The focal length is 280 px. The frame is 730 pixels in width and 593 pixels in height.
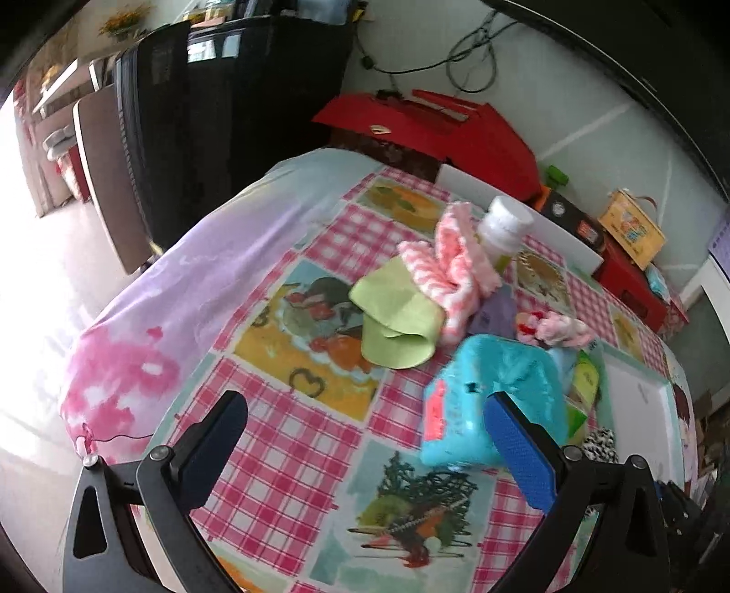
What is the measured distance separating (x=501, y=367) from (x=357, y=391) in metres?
0.110

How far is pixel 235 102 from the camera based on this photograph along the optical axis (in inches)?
17.94

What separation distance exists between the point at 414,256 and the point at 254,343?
0.597ft

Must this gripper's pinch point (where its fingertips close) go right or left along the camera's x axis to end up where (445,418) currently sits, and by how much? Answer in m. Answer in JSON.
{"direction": "right", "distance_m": 0.048}

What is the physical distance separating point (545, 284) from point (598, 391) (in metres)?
0.184

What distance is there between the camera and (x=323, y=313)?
0.242m

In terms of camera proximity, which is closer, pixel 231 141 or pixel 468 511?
pixel 468 511

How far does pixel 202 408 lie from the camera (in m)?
0.171

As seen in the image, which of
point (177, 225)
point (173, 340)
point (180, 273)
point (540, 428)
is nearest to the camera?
point (540, 428)

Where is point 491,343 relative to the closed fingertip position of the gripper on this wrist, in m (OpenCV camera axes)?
(0.078, -0.016, 0.027)

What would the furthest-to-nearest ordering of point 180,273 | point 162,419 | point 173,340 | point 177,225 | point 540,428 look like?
point 177,225, point 180,273, point 173,340, point 162,419, point 540,428

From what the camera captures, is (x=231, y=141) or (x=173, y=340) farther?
(x=231, y=141)

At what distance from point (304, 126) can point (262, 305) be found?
1.815ft

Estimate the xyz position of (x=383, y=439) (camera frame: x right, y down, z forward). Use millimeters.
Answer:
(14, 93, 194)

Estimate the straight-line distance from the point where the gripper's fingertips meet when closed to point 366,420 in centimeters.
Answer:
8.3

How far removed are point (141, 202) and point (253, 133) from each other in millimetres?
294

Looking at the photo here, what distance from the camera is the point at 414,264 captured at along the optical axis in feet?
0.923

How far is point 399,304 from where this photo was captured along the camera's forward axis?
0.860 feet

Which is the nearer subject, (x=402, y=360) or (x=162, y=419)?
(x=162, y=419)

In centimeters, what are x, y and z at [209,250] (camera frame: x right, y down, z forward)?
(-16.1, -6.6, 25.5)

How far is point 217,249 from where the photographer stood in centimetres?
25.8

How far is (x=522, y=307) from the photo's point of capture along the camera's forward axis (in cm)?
32.0

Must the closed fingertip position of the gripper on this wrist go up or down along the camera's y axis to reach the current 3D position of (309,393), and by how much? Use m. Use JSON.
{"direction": "down", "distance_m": 0.025}

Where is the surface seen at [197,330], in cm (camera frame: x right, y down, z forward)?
(-13.8, 1.4, 20.3)

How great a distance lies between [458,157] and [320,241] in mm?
371

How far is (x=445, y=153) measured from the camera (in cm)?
47.5

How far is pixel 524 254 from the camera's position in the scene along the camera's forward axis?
1.295ft
